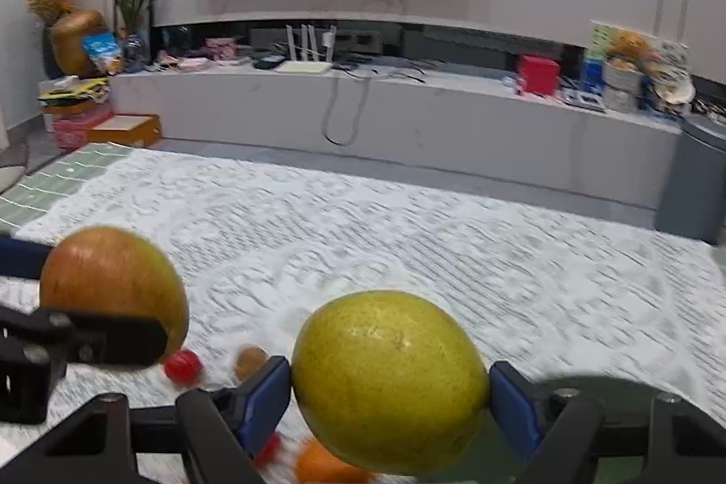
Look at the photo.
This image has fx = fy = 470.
| the yellow fruit at pixel (389, 378) → the small red fruit at pixel (183, 367) length | 250 mm |
| the yellow fruit at pixel (389, 378) - width | 58 mm |
| farther object (the small red fruit at pixel (183, 367) | the yellow fruit at pixel (389, 378)) | The small red fruit |
